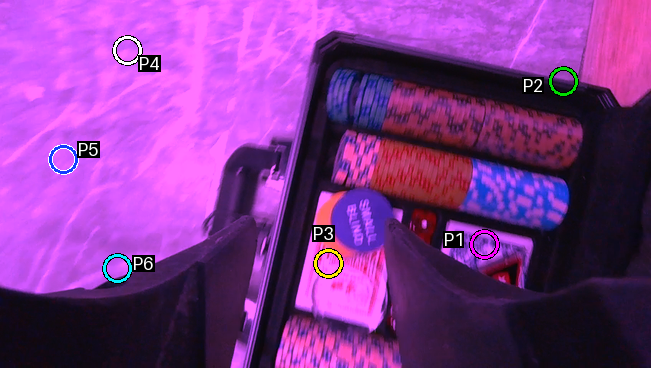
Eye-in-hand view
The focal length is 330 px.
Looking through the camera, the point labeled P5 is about 29.7 cm away.
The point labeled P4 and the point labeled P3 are 25.6 cm apart.
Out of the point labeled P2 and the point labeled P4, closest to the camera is the point labeled P2.
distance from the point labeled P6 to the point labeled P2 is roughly 38.4 cm
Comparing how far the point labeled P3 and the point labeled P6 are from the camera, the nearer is the point labeled P3.
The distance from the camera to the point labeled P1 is 25.3 cm.
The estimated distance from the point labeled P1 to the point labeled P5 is 36.7 cm.
